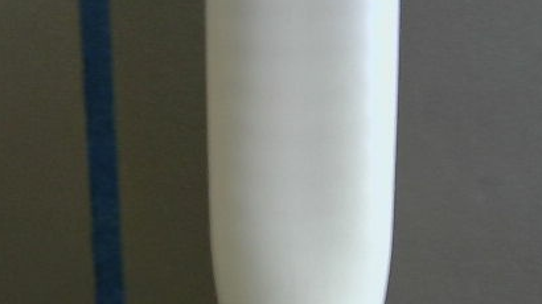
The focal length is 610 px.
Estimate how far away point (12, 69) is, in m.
0.199
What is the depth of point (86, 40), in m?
0.194
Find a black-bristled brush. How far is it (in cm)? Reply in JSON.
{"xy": [299, 156], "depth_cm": 9.8}
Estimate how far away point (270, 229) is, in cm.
10.0
